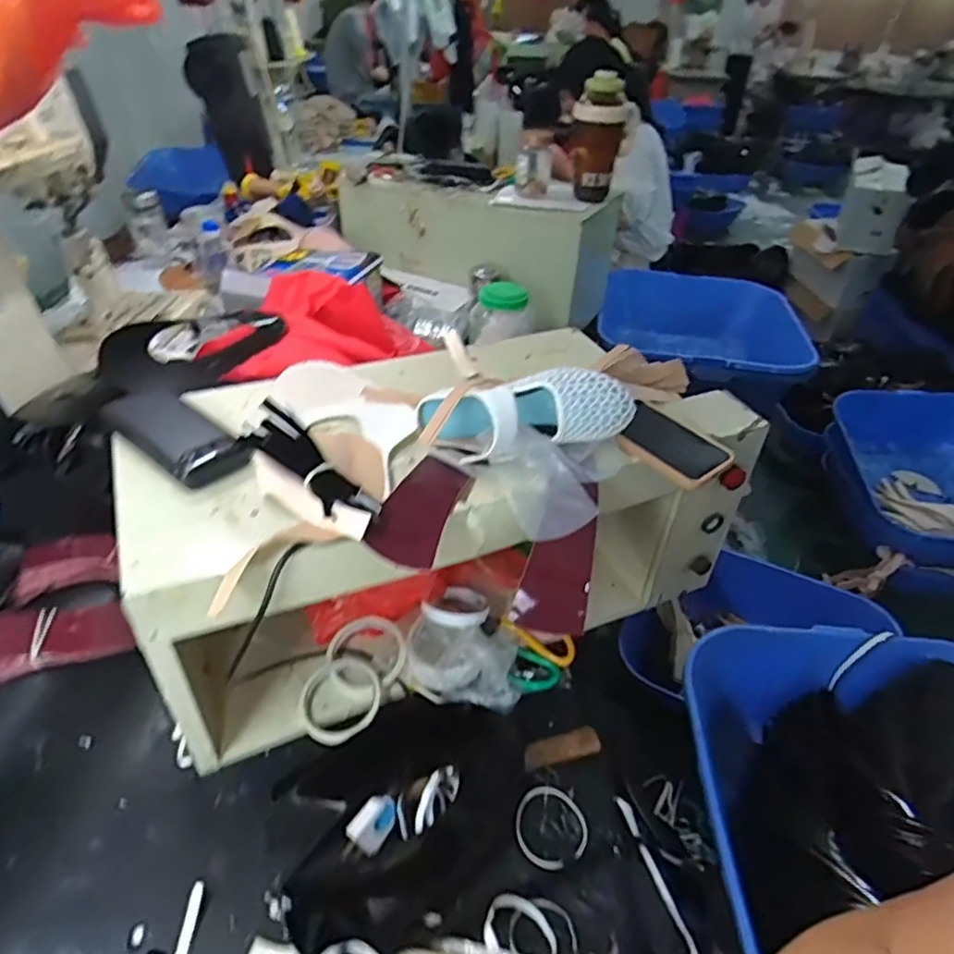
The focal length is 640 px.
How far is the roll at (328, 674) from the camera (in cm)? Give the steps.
Opposite edges: (340, 657), (340, 744)
Real size across the view ≈ 9.8 cm
Size in pixels = 744 − 657 = 87 px
Depth = focal length × real size / size in pixels = 640 × 9.8 / 87 = 72.1 cm
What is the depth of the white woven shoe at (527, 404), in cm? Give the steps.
Opposite edges: (422, 431), (633, 396)
Real size across the view ≈ 21.3 cm
Size in pixels = √((633 − 422)² + (431 − 396)²) = 214 px
Depth = focal length × real size / size in pixels = 640 × 21.3 / 214 = 63.7 cm
